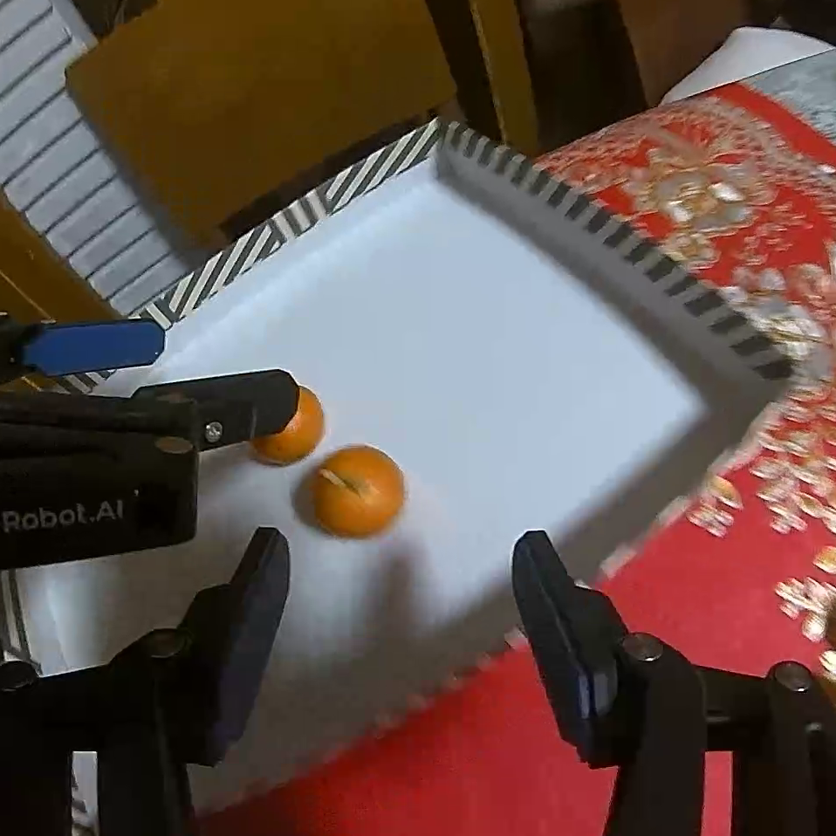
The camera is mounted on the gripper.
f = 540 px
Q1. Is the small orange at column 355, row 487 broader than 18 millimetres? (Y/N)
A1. Y

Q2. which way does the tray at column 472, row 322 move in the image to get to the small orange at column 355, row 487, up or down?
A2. down

